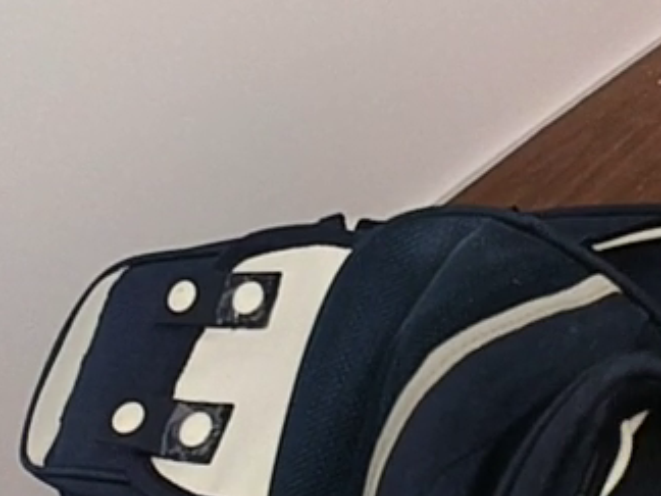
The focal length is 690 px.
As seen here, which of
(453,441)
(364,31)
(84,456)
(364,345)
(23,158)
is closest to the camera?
(453,441)

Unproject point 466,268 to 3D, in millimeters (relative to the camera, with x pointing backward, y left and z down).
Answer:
(-202, -40, 6)

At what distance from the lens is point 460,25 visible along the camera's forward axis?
1.850ft

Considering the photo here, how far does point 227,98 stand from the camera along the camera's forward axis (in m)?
0.513

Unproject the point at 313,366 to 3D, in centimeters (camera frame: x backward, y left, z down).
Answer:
(-21.8, 0.6, 3.8)

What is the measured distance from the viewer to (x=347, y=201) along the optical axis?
576 mm

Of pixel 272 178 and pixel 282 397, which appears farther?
pixel 272 178

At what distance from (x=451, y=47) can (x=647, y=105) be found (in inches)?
6.97

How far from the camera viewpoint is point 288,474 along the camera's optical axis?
0.646 ft

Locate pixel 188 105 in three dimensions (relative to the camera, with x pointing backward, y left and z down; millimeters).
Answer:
(-504, 107, -107)

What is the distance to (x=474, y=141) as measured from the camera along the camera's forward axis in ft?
1.982

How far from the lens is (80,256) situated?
50.6cm

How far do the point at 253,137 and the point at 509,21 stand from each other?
0.817ft

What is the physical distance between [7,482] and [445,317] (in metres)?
0.497

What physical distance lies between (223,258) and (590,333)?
0.171 m

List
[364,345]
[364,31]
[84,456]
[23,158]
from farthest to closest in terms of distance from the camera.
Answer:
[364,31]
[23,158]
[84,456]
[364,345]

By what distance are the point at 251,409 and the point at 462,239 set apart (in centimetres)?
9.2

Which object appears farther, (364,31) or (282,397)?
(364,31)

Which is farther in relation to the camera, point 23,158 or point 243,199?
point 243,199

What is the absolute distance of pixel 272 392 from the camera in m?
0.233

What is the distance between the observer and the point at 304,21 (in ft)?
1.693

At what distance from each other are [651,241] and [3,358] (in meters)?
0.477

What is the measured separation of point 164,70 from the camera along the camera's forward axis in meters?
0.489
